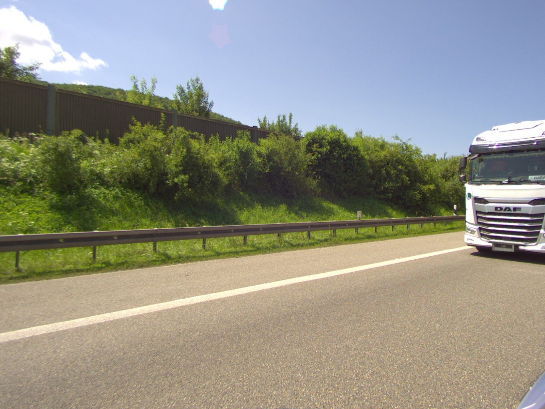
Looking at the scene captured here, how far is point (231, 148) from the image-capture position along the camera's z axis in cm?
1498

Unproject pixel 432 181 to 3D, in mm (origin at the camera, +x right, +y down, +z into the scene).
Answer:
(10600, -1483, 21910)

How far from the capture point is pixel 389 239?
510 inches

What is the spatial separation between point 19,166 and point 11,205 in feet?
4.62

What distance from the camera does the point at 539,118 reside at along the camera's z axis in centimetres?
880

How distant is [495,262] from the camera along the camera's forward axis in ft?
26.5

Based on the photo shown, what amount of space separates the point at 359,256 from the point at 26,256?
8169 millimetres

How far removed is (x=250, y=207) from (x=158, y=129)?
15.6ft

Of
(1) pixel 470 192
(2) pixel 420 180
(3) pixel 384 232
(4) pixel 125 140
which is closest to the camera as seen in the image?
(1) pixel 470 192

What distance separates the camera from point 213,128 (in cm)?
1806

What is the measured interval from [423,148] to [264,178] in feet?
41.5

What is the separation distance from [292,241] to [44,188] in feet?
24.9

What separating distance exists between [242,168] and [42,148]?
788 cm

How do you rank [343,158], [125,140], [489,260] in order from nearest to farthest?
[489,260]
[125,140]
[343,158]

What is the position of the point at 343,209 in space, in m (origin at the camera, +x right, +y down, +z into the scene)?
(3.83, 0.27, 18.07)

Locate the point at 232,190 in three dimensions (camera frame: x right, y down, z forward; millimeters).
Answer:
(-1753, -615, 15201)

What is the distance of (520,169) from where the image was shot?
10.5 meters

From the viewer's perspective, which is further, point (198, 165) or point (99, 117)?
point (99, 117)

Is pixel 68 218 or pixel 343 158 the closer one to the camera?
pixel 68 218

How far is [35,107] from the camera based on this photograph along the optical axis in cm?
1321

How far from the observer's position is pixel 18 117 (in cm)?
1290

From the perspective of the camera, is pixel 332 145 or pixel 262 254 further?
pixel 332 145

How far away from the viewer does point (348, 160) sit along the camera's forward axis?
63.6 feet
